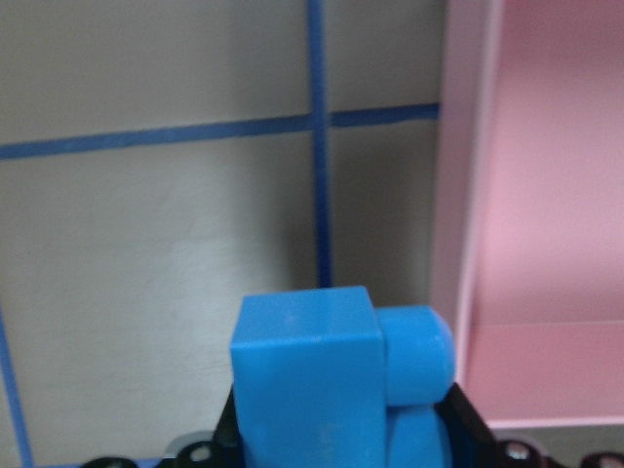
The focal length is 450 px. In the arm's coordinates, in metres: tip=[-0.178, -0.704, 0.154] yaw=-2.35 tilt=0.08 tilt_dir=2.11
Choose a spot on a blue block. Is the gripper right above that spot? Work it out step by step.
Blue block: at (306, 348)
Where the gripper would land: (336, 277)
Error right in the image ≈ -0.013 m
Error up in the image ≈ 0.038 m (measured parallel to the ground, though from here the point appears below the landing spot)
Image right, in the arm's axes = (cos(yaw), sin(yaw)) = (cos(-2.35), sin(-2.35)) = (-0.703, -0.711)
Image up, in the arm's axes = (-sin(yaw), cos(yaw)) = (0.711, -0.703)
Move = error right × image right + error up × image up = -0.013 × (-0.703, -0.711) + 0.038 × (0.711, -0.703) = (0.036, -0.017) m
Goal = tip + move = (-0.178, -0.704) + (0.036, -0.017) = (-0.142, -0.721) m
Distance to move = √(0.036² + (-0.017)²) = 0.040 m
Lined up (within 0.02 m)? 0.040 ≥ 0.02, so no
